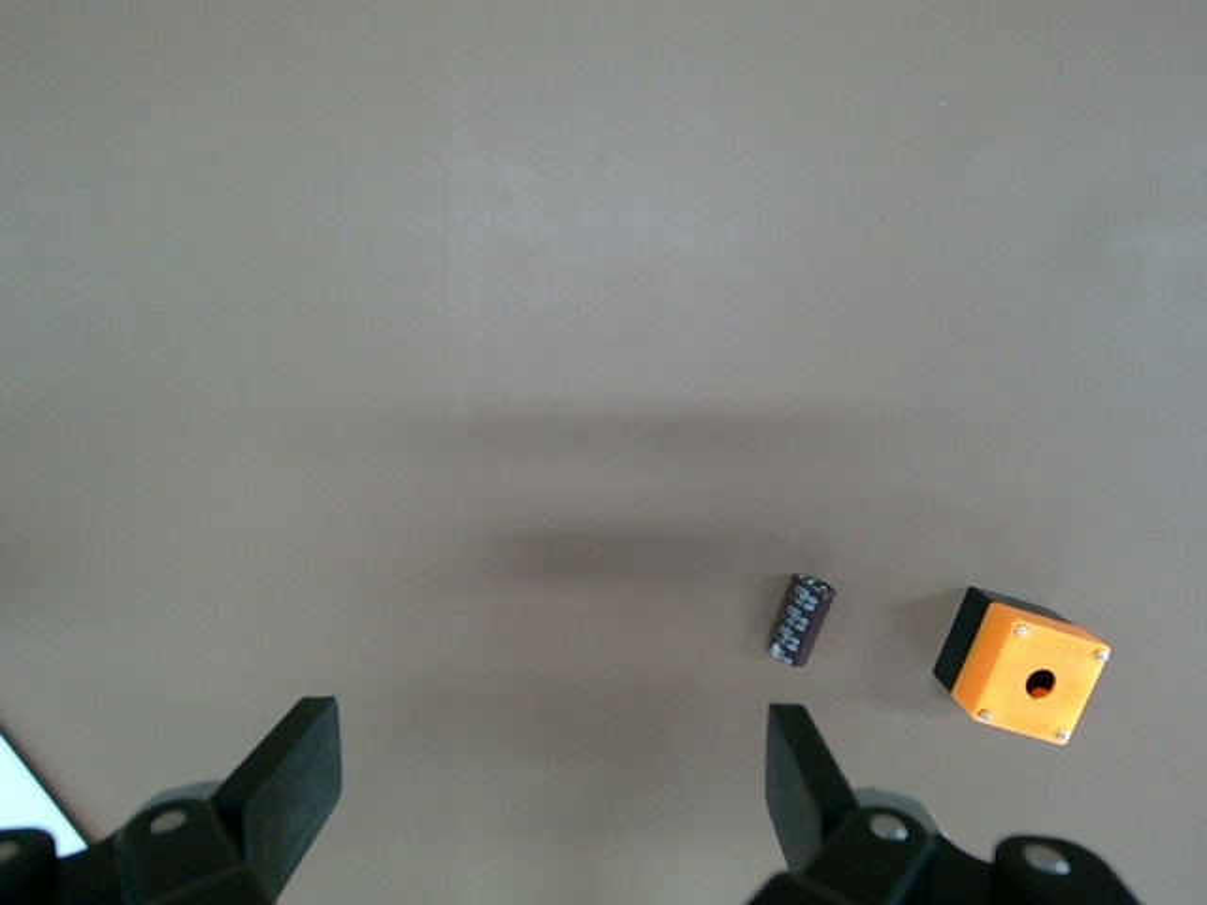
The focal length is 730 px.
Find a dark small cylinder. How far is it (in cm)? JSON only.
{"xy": [804, 617], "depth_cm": 51.7}
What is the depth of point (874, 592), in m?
0.541
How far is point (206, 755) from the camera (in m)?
0.564
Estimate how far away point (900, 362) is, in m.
0.507
